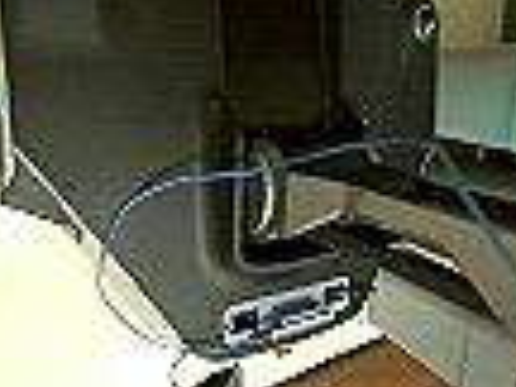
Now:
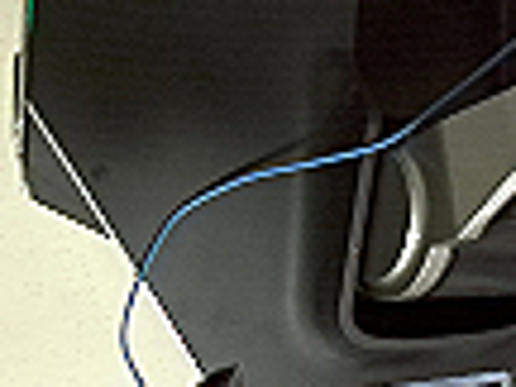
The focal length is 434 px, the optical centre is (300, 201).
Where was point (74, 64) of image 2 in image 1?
[42, 120]
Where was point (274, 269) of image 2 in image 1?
[189, 233]
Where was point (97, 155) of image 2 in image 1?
[65, 175]
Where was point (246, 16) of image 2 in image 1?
[151, 75]
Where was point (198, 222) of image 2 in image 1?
[139, 211]
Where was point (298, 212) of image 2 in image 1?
[200, 196]
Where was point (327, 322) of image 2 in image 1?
[226, 260]
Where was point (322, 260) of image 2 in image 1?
[218, 223]
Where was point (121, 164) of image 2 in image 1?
[82, 180]
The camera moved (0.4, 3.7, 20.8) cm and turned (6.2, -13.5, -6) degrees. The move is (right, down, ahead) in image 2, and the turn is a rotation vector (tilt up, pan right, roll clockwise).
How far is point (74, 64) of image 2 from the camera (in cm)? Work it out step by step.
Same point in image 1: (42, 120)
Lens distortion: small
Corrected for the turn = (42, 120) rotated by (-6.2, 13.5, 6) degrees = (174, 155)
Disparity in x = 174 - 74 = 100 px
Pixels from centre = 174 - 300 = -126 px
Depth = (focal length * move right - pixels from centre * move ahead) / disparity = (434 * 0.4 - (-126) * 20.8) / 100 = (173.6 - (-2620.8)) / 100 = 2794.4 / 100 = 27.9 cm
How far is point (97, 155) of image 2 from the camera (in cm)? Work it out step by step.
Same point in image 1: (65, 175)
Lens distortion: small
Corrected for the turn = (65, 175) rotated by (-6.2, 13.5, 6) degrees = (186, 205)
Disparity in x = 186 - 97 = 89 px
Pixels from centre = 186 - 300 = -114 px
Depth = (focal length * move right - pixels from centre * move ahead) / disparity = (434 * 0.4 - (-114) * 20.8) / 89 = (173.6 - (-2371.2)) / 89 = 2544.8 / 89 = 28.6 cm
